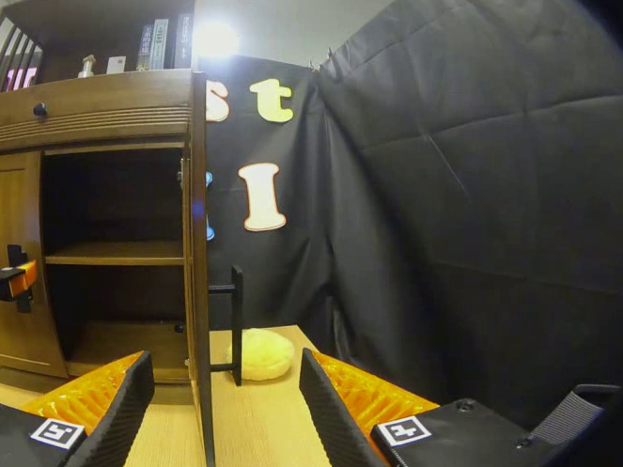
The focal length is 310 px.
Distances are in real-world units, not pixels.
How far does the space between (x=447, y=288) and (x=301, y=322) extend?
772mm

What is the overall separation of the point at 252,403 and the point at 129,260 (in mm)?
438

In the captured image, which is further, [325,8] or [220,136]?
[325,8]

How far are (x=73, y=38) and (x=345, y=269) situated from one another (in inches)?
51.54

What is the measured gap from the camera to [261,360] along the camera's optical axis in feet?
2.12

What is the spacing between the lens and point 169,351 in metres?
0.60

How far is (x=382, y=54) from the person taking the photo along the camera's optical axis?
33.35 inches

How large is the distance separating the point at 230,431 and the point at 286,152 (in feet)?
3.83

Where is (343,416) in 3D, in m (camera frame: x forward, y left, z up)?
(0.088, -0.016, -0.072)

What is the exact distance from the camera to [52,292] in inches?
15.37

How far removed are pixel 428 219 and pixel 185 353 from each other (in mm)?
720

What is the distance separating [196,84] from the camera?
18.7 centimetres

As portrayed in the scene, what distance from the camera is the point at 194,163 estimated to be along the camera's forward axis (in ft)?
0.63

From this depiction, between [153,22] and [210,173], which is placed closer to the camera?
[153,22]

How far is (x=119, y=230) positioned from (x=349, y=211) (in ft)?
2.56

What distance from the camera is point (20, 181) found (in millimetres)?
327

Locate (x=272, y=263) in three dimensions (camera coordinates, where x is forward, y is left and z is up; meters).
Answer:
(1.270, 0.164, -0.145)

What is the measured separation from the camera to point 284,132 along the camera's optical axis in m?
1.27

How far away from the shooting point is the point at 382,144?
0.93 meters

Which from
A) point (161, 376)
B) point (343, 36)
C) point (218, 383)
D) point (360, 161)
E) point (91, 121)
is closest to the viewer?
point (91, 121)

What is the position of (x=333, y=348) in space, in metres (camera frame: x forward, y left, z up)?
(1.143, -0.110, -0.516)

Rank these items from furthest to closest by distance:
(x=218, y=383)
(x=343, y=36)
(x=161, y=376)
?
(x=343, y=36)
(x=218, y=383)
(x=161, y=376)
